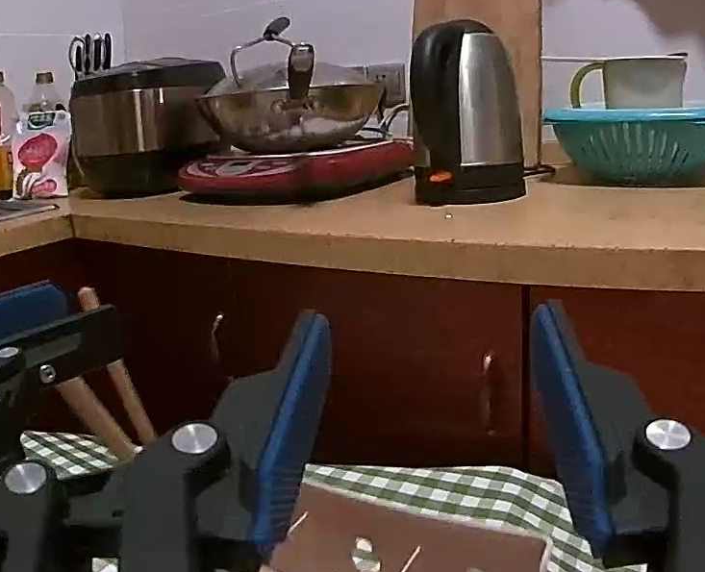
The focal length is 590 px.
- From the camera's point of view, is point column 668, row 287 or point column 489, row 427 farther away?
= point column 489, row 427
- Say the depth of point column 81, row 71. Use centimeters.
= 113
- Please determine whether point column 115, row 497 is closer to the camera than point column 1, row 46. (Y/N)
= Y
